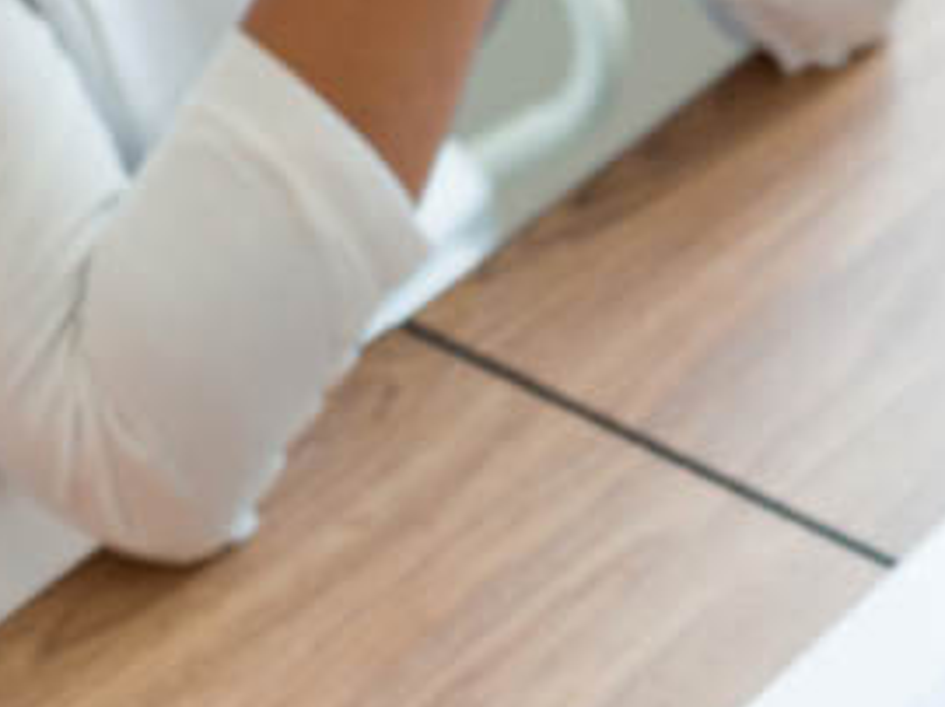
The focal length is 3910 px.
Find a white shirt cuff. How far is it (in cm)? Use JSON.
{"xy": [316, 173], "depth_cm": 117.8}
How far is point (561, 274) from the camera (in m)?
1.291
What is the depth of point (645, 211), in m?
1.312
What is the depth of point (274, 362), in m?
1.187
